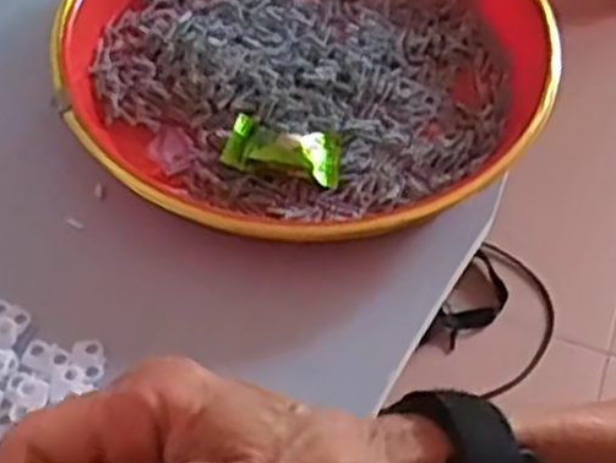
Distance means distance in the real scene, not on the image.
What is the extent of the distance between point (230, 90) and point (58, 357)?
0.15m

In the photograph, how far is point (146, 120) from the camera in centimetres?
44.2

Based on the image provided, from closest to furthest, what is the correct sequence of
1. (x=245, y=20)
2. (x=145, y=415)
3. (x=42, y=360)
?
1. (x=145, y=415)
2. (x=42, y=360)
3. (x=245, y=20)

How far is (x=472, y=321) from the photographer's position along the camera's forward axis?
123.4 centimetres

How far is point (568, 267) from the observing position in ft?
6.77

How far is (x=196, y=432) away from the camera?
28.3 centimetres

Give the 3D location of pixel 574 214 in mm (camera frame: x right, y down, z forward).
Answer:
(551, -32, 2022)

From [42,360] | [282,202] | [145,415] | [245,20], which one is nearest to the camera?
[145,415]

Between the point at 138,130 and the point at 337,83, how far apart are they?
92 mm

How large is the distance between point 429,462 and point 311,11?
0.852 ft

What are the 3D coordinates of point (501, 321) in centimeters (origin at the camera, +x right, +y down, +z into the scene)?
(24.5, 11.5, 122.6)

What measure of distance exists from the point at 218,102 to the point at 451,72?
11.0 centimetres

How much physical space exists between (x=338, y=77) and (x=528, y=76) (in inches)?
3.37

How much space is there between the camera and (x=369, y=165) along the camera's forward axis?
426mm

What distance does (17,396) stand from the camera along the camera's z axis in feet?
1.18

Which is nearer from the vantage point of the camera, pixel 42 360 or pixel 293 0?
pixel 42 360

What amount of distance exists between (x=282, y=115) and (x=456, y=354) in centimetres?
82.0

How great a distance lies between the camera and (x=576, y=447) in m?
0.31

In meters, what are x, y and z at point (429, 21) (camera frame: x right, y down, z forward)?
(0.058, -0.101, 0.478)

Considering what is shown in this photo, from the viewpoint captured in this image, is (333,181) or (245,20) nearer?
(333,181)

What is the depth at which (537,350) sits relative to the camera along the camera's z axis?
3.968ft

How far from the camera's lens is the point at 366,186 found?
420mm
